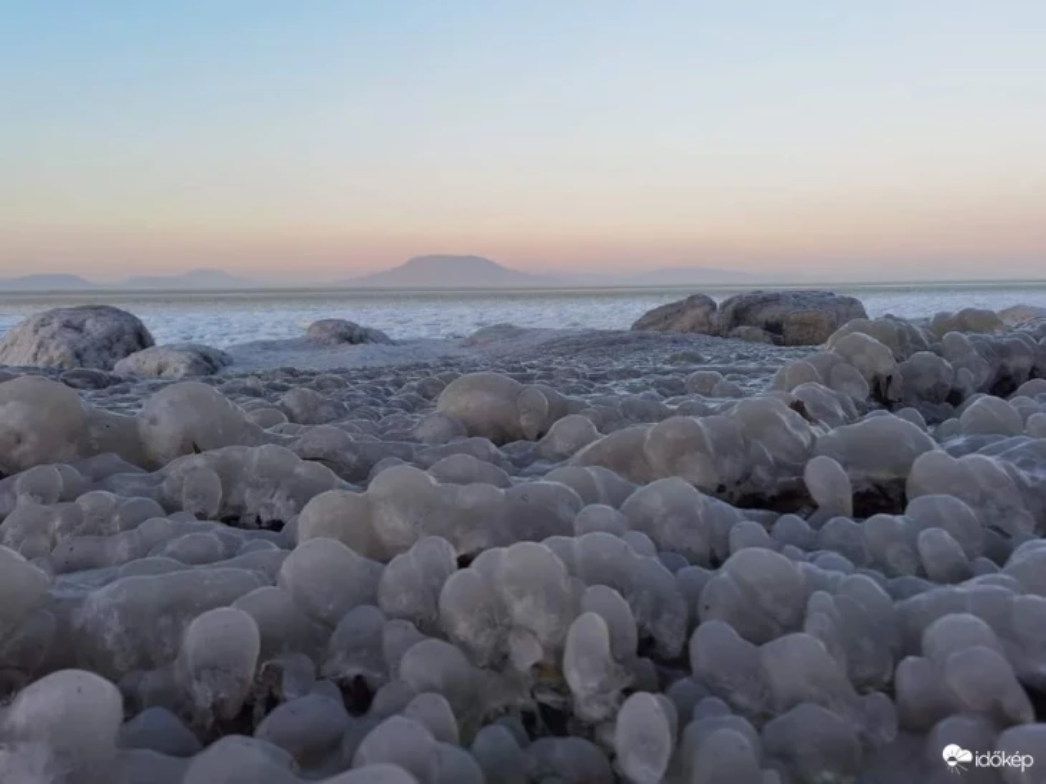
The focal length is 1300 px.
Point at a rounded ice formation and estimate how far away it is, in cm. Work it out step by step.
Location: (502, 407)
Endpoints: (439, 399), (578, 407)
Size in the image = sqrt((578 - 439)^2 + (407 - 399)^2) = 139 px
Physical size ≈ 26.2 cm
Distance from the camera = focal length * physical size / size in the image = 1300 * 26.2 / 139 = 245.0 cm
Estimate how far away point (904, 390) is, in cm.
265.3
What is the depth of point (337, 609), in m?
1.835
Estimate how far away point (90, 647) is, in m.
1.815
